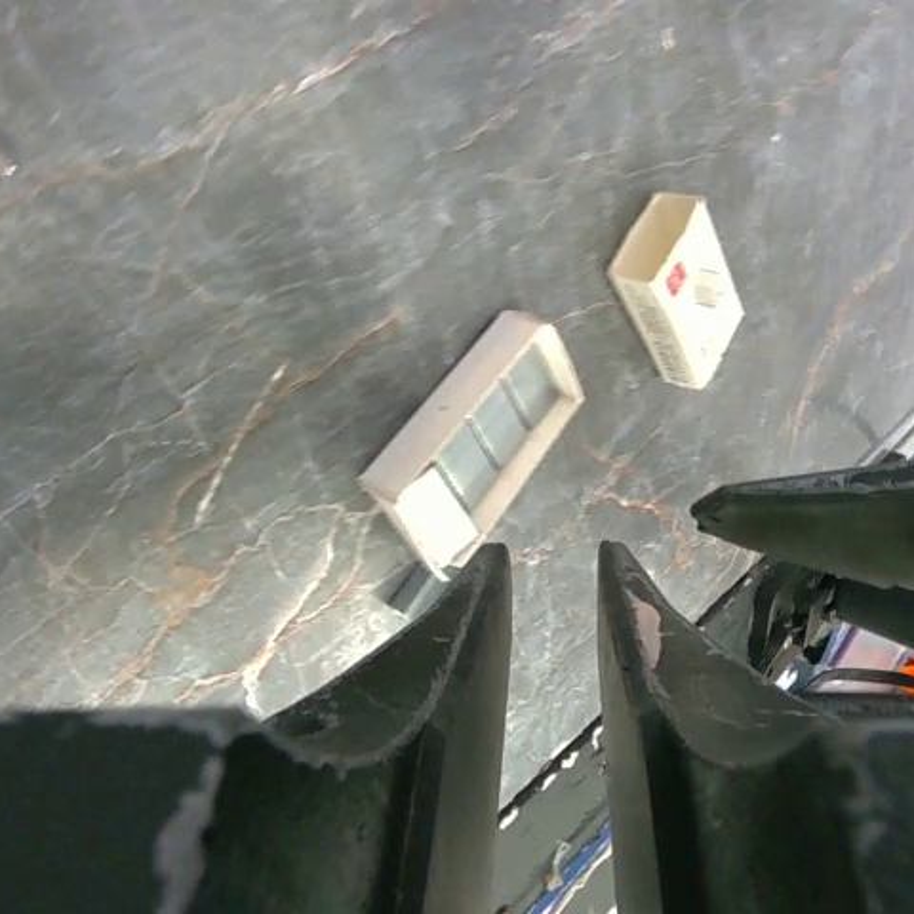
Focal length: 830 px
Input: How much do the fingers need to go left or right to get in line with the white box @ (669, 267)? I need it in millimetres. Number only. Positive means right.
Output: +32
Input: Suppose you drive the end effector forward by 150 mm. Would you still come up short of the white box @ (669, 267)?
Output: No
